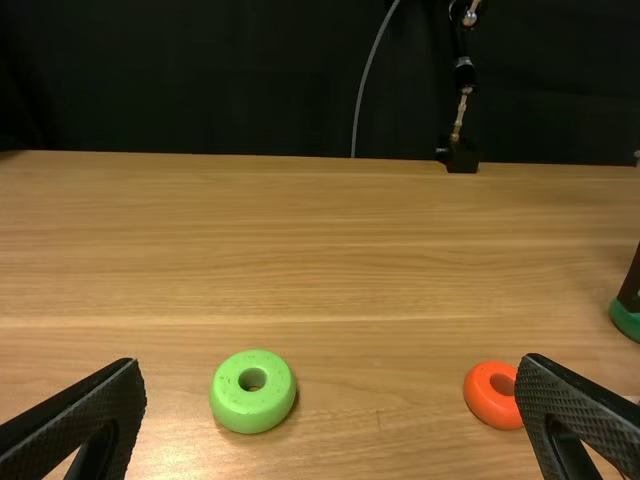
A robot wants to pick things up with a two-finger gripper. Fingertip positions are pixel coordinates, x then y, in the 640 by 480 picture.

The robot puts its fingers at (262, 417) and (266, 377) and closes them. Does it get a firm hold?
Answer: No

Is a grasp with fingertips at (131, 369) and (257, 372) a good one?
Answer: No

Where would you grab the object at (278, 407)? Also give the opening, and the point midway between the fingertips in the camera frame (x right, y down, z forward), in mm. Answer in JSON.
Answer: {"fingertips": [[193, 403], [310, 389]], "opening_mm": 72, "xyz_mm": [-43, 99, 243]}

